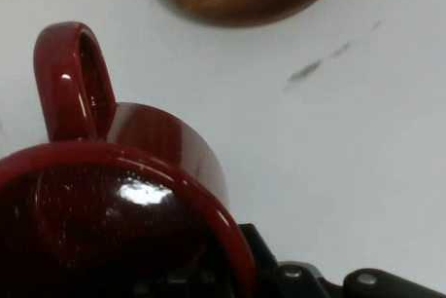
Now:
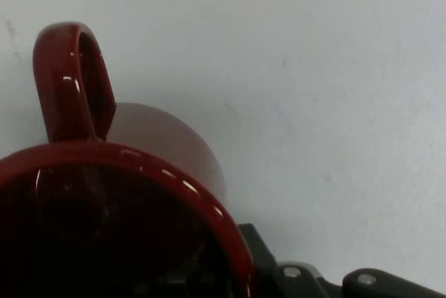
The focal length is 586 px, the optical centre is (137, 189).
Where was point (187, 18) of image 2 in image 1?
[164, 101]
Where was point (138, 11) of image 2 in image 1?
[136, 84]
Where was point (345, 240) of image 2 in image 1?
hidden
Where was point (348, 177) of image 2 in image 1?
hidden
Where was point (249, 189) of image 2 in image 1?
hidden
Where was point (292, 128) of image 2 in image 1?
hidden
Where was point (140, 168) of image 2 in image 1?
moved
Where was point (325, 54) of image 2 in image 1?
[240, 158]
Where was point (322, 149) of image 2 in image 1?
hidden
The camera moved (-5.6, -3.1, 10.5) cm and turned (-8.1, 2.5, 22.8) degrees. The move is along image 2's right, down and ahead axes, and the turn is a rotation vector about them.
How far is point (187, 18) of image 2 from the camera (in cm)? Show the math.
In image 1: (164, 101)
Lens distortion: small
Without the rotation = (164, 101) rotated by (8.1, -2.5, -22.8) degrees = (85, 17)
Shift in x = 85 - 187 = -102 px
Pixels from centre = 85 - 137 = -52 px
Depth = (focal length * move right - pixels from centre * move ahead) / shift = (586 * (-5.6) - (-52) * 10.5) / (-102) = (-3281.6 - (-546)) / (-102) = -2735.6 / (-102) = 26.8 cm
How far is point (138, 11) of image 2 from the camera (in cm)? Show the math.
In image 1: (136, 84)
Lens distortion: small
Without the rotation = (136, 84) rotated by (8.1, -2.5, -22.8) degrees = (52, 12)
Shift in x = 52 - 138 = -86 px
Pixels from centre = 52 - 137 = -85 px
Depth = (focal length * move right - pixels from centre * move ahead) / shift = (586 * (-5.6) - (-85) * 10.5) / (-86) = (-3281.6 - (-892.5)) / (-86) = -2389.1 / (-86) = 27.8 cm
